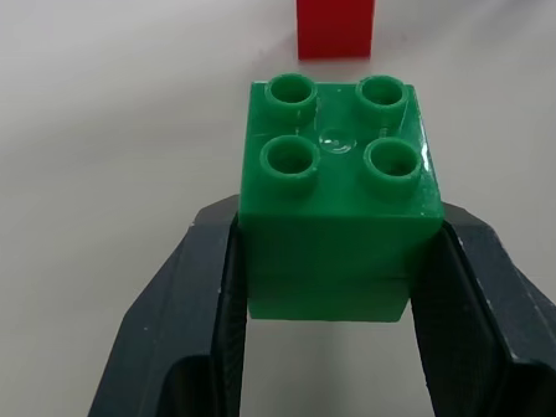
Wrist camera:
[request] Straight-line distance, the green cube seen at column 339, row 206 to the spot at column 487, row 303 in cm? Tell me briefly.
[reply] ~2.6 centimeters
[request] Straight-line distance, the spot at column 224, row 206 to the spot at column 128, row 339 in cm? Tell me briefly.
[reply] ~3.0 centimeters
[request] Straight-line distance, the spot at column 183, row 260 to the spot at column 297, row 225 in cm? Tell me briefly.
[reply] ~1.9 centimeters
[request] Straight-line distance, the spot at column 454, row 25 to the spot at column 295, row 47 in cm? Tell me briefly.
[reply] ~7.8 centimeters
[request] Which one's further back, the spot at column 183, row 260 or the spot at column 454, row 25? Tell me briefly.
[reply] That would be the spot at column 454, row 25.
